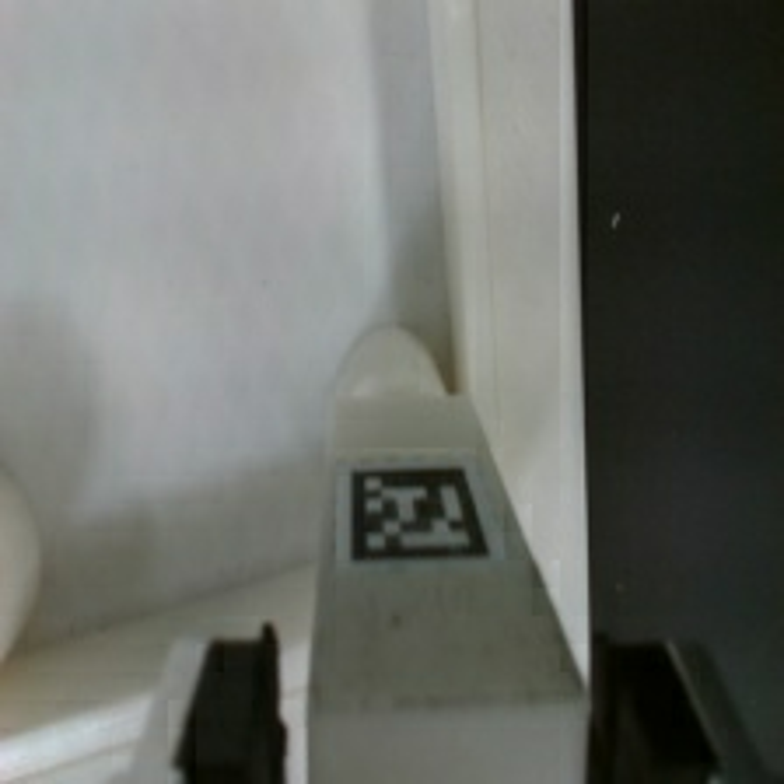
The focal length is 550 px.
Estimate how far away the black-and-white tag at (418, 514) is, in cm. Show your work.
Actual span ≈ 2.0 cm
Edge pixels: (351, 514), (474, 514)
Apparent span = 474 - 351 = 123 px
Distance = focal length * actual span / apparent span = 550 * 2.0 / 123 = 8.9 cm
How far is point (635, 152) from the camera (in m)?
0.154
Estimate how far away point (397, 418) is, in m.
0.114
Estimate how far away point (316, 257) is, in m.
0.147
